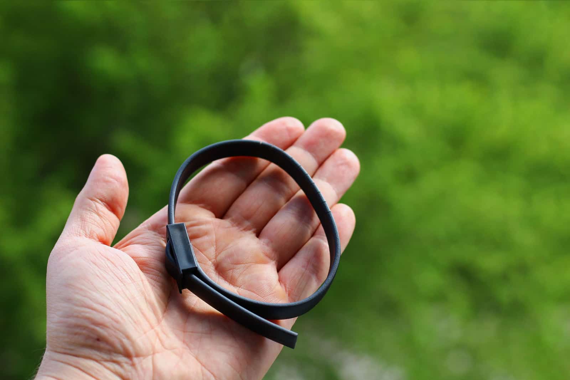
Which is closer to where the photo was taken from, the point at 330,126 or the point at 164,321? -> I'd say the point at 164,321.
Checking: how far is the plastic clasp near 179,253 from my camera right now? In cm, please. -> Its depth is about 42.0 centimetres.
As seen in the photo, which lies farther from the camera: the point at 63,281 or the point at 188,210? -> Farther: the point at 188,210
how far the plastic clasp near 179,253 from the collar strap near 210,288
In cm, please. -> Around 2.9 centimetres, point to point.
